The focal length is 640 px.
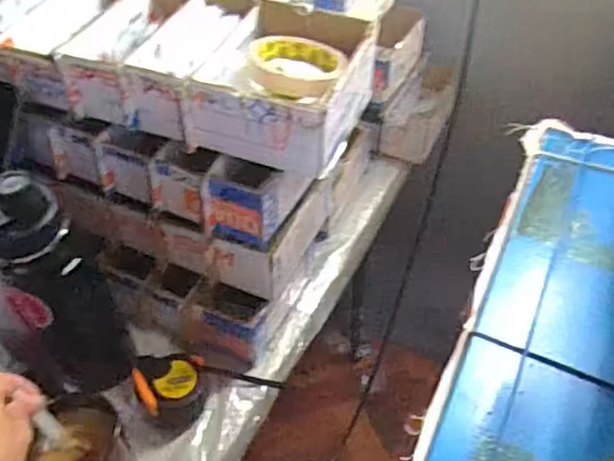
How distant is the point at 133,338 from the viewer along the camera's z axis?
2.425ft

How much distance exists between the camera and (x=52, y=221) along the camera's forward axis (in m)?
0.542

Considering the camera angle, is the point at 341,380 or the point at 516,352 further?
the point at 341,380

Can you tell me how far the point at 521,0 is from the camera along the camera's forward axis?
32.49 inches

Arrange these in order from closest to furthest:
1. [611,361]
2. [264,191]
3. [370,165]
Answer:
[611,361] < [264,191] < [370,165]

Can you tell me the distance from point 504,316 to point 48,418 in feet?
1.333

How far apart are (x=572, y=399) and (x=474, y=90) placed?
55.4cm

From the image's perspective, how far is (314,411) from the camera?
1516 mm

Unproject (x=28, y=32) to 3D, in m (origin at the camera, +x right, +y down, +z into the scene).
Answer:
(-0.277, -0.198, 0.635)

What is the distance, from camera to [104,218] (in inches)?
27.40

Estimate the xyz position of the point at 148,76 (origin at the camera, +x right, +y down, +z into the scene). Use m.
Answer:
(-0.139, -0.136, 0.561)

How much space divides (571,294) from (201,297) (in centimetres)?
37.0

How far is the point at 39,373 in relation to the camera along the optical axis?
28.19 inches

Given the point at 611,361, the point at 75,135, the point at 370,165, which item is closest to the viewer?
the point at 611,361

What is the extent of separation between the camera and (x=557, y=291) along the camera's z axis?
54.9 cm

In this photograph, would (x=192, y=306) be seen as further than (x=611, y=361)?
Yes

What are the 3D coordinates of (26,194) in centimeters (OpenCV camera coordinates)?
(-23.1, -3.0, 52.6)

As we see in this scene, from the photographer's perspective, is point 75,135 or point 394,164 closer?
point 75,135

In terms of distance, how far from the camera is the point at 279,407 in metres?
1.521

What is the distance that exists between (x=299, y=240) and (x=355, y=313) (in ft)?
2.659

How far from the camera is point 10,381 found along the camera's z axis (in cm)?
51.2

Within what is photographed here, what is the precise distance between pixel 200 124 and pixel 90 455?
12.84 inches

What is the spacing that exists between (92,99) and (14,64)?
0.081 meters
